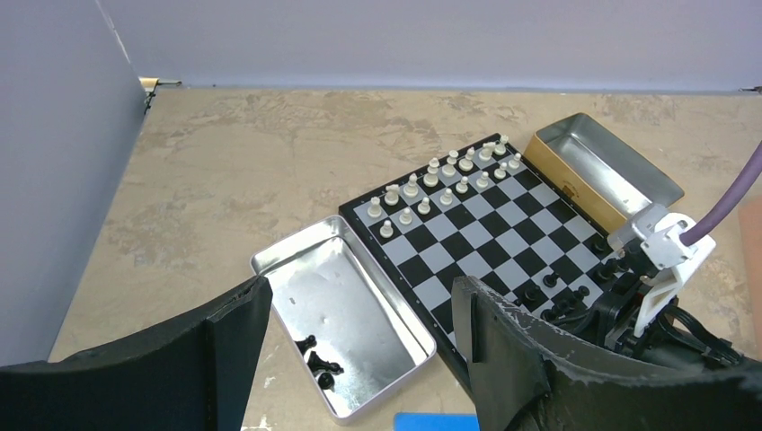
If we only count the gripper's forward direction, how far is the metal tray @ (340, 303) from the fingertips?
14.2 centimeters
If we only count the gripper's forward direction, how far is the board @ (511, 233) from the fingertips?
23.3 centimeters
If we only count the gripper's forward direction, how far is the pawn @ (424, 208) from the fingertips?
26.1 centimeters
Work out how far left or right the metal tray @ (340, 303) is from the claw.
4.4 centimeters left
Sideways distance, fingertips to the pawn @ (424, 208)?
5.6 centimeters right
